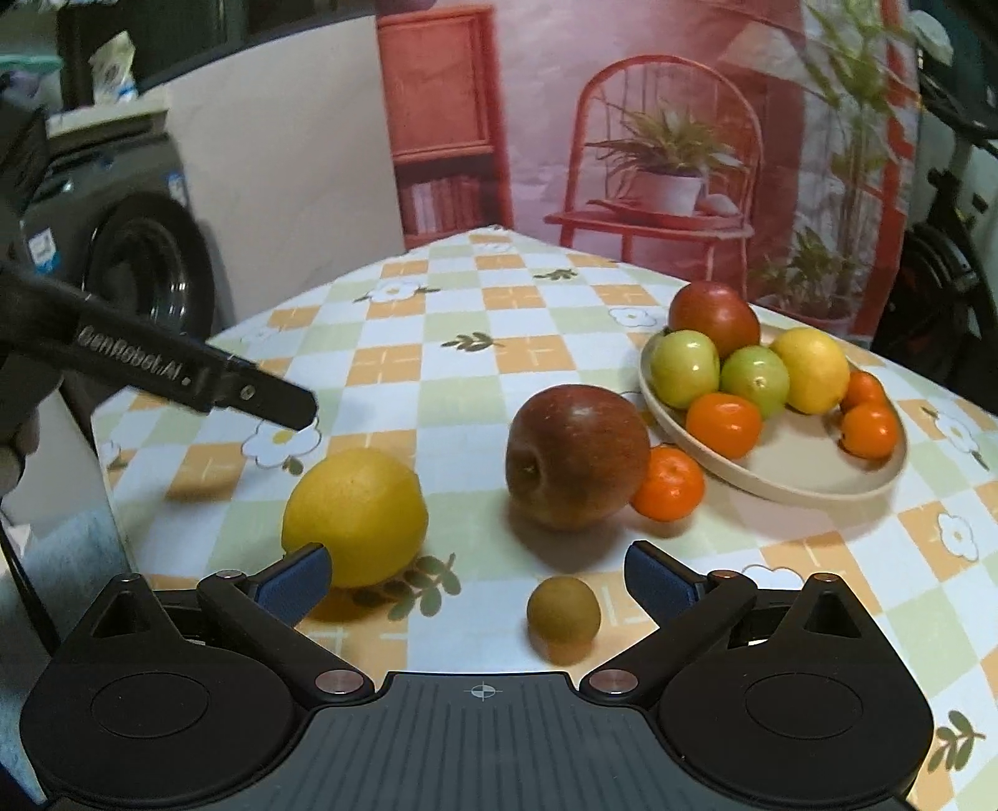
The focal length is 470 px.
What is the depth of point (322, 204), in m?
1.075
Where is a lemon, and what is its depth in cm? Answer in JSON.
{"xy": [362, 505], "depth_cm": 17.0}
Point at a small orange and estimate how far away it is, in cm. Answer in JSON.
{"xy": [673, 485], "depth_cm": 20.2}
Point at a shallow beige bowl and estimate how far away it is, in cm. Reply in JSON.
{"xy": [798, 463], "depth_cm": 23.0}
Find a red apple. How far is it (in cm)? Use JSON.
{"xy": [577, 448], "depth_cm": 17.8}
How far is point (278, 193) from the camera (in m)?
1.045
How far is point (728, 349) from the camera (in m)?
0.270
